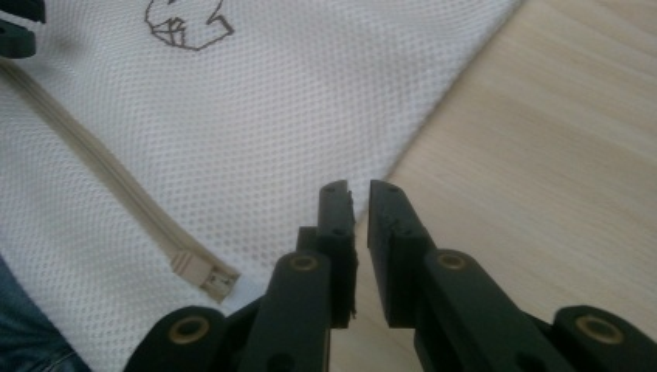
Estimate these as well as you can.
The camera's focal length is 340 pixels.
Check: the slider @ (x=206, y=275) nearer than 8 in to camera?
yes
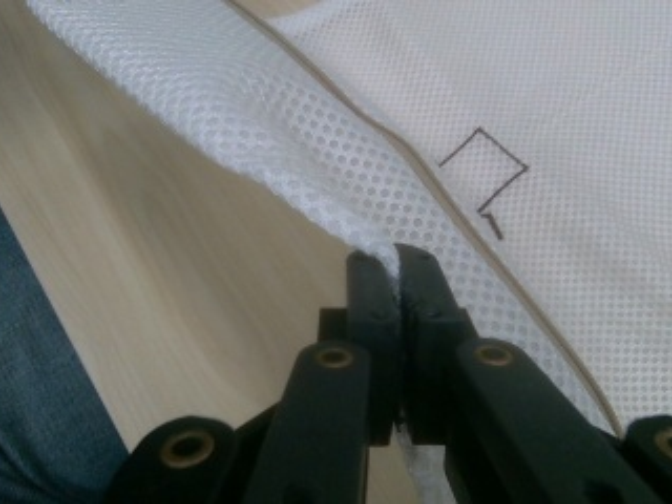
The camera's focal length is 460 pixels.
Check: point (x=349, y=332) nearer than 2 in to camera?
no
